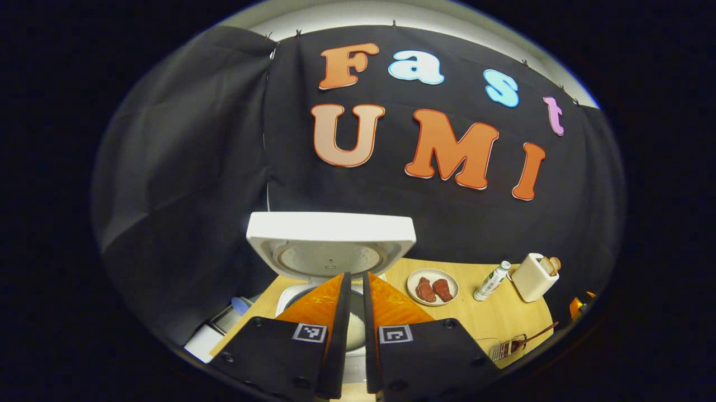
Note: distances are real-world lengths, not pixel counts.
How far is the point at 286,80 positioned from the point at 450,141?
855 mm

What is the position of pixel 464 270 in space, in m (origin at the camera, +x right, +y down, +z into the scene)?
(0.471, 0.341, 0.642)

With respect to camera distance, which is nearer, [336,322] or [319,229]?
[336,322]

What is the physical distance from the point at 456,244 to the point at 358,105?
32.59 inches

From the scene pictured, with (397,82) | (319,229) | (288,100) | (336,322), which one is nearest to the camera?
(336,322)

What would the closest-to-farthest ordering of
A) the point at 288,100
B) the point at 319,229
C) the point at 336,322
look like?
the point at 336,322 → the point at 319,229 → the point at 288,100

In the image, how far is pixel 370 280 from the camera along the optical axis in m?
0.13

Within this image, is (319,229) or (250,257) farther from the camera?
(250,257)

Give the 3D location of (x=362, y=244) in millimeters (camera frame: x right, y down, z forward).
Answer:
(3, 40, 148)

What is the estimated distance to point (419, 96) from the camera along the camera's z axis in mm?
557

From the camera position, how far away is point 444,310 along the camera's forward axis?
1.439 feet

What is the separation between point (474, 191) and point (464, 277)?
41.5 centimetres

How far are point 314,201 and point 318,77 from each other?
714mm

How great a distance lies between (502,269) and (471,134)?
1.881 ft

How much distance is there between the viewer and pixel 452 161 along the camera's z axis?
620mm

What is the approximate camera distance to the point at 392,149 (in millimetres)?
672

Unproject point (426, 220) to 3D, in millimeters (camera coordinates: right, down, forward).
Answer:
(298, 85, 742)

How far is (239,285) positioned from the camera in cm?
76.5

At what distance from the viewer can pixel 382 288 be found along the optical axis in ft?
0.38

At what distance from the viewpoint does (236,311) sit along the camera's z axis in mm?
801

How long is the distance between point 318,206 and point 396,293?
0.82 meters

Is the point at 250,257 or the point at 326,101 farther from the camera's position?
the point at 250,257

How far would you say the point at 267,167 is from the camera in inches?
34.78
